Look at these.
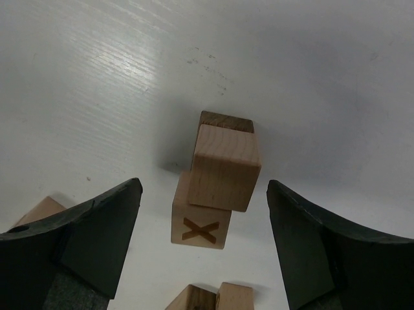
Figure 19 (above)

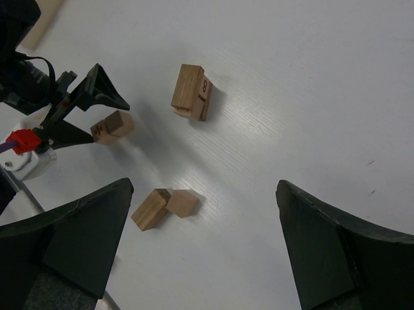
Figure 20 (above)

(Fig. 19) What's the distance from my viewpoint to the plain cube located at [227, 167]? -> 11.0 centimetres
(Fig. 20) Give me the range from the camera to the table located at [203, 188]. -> 37.5 centimetres
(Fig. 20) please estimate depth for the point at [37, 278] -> 7.2 centimetres
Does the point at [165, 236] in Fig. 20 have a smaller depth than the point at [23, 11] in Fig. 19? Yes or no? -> No
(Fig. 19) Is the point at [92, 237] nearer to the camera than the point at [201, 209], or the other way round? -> The point at [92, 237]
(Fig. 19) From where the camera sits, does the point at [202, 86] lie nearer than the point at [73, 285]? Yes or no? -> No
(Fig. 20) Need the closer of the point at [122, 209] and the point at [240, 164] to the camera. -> The point at [122, 209]
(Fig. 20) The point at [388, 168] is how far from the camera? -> 30.0 centimetres
